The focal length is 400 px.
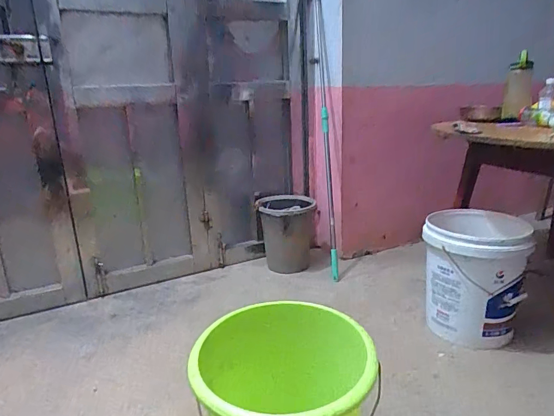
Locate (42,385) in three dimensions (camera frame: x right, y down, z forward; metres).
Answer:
(-0.678, 0.514, 1.160)

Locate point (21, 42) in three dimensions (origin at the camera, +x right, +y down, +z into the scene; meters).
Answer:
(-0.724, -0.468, 1.135)

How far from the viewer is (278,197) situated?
1.823 m

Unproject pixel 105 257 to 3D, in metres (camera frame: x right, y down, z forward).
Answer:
(-0.653, 0.190, 1.525)

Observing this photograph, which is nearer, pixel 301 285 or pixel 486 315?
pixel 486 315

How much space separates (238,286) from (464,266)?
2.990 ft

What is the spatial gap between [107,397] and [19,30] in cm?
106.1

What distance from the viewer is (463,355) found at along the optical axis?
1.209 m

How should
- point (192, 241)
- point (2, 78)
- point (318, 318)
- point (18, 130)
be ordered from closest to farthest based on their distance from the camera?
point (318, 318)
point (2, 78)
point (18, 130)
point (192, 241)

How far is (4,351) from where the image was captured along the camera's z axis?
4.074ft

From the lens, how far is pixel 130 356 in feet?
4.208

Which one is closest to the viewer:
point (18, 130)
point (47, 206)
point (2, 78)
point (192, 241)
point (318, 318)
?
point (318, 318)

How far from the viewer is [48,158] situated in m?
1.401

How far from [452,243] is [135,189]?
1148 millimetres

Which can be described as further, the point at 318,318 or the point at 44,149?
the point at 44,149

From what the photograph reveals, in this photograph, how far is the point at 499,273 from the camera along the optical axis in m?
1.186

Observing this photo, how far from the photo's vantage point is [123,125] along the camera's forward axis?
54.68 inches

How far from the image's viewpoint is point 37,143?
1.362 meters

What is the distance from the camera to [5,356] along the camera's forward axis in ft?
4.031

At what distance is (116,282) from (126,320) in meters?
0.190

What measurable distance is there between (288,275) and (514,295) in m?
0.856

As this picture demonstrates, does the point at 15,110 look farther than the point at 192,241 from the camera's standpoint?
No

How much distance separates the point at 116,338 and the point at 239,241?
2.160 ft
